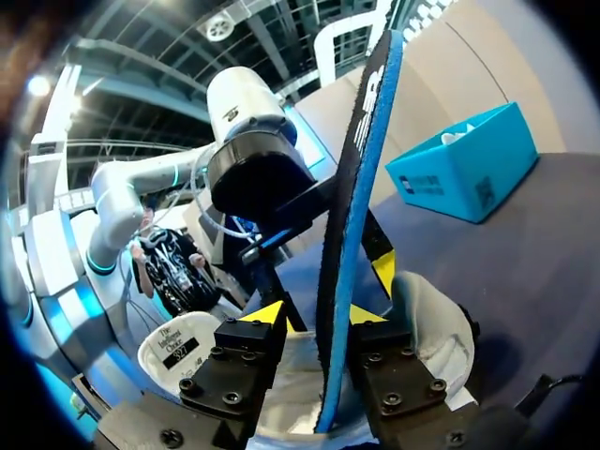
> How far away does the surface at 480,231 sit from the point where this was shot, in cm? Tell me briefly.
The z-distance from the camera to the surface at 480,231 is 23.1 cm.
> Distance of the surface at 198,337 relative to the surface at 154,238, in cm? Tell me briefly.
The Euclidean distance from the surface at 154,238 to the surface at 198,337 measures 133.8 cm.
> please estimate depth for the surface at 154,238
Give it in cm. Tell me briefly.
From where the picture was taken, the surface at 154,238 is about 101.8 cm away.
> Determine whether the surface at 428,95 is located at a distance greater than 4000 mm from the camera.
no
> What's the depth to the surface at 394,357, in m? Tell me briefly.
From where the picture was taken, the surface at 394,357 is about 0.063 m away.
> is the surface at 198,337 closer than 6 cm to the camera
no
